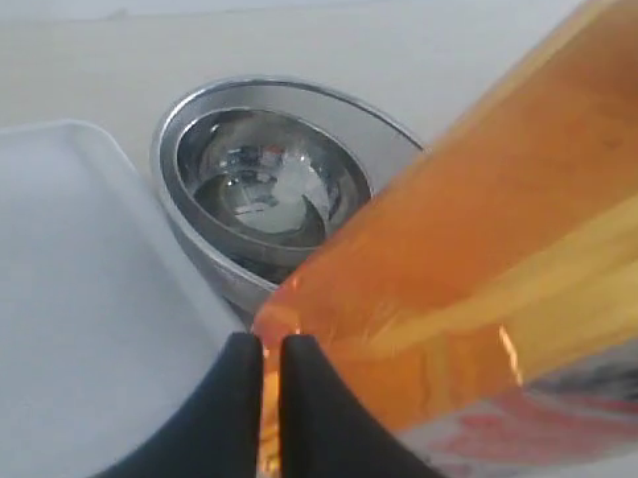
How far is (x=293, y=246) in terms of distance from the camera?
0.406 m

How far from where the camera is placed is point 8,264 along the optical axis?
1.323 ft

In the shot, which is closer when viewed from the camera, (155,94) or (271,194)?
(271,194)

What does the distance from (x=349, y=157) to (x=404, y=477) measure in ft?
1.280

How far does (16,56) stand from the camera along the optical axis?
55.4 cm

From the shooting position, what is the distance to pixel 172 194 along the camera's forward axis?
1.262ft

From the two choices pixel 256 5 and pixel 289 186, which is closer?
pixel 289 186

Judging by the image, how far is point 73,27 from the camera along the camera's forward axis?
609 millimetres

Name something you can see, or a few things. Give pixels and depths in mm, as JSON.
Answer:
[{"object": "white tray", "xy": [9, 314], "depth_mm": 379}]

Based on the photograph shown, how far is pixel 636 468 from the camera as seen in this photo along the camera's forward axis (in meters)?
0.440

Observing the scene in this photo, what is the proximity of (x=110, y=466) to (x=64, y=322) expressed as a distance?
0.096 meters

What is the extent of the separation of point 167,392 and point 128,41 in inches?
15.12

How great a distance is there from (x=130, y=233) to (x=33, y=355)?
0.115 m

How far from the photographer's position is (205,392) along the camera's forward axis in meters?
0.091

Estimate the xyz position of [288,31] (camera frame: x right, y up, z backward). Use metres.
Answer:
(-0.034, 0.229, -0.712)

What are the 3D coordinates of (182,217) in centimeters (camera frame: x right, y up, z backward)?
(-7.8, 1.2, -36.8)

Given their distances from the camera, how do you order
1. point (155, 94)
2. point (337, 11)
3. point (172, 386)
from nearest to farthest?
point (172, 386) < point (155, 94) < point (337, 11)

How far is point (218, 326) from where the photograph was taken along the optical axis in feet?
1.361
